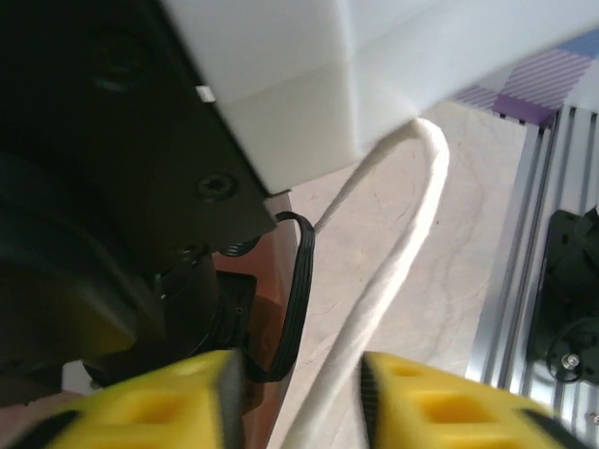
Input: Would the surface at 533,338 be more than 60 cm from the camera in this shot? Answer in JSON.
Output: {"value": false}
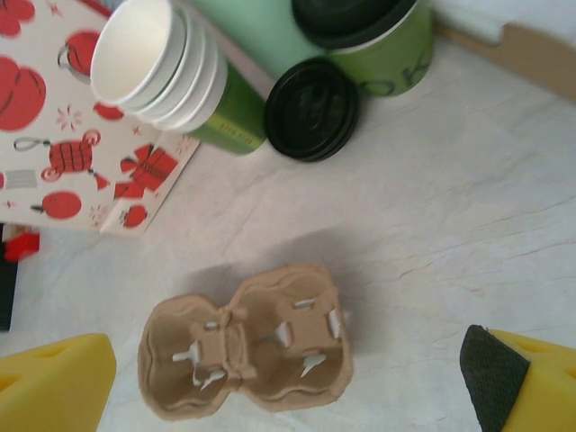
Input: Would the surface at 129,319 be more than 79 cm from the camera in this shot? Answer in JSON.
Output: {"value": false}
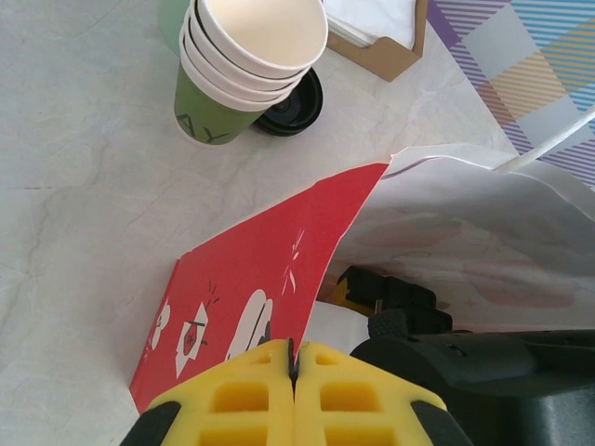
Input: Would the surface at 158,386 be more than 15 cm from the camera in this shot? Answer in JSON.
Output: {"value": true}
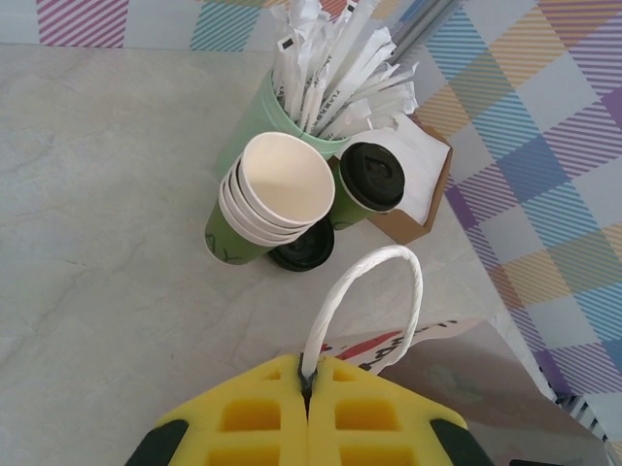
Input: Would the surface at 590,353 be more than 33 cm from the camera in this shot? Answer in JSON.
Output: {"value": true}
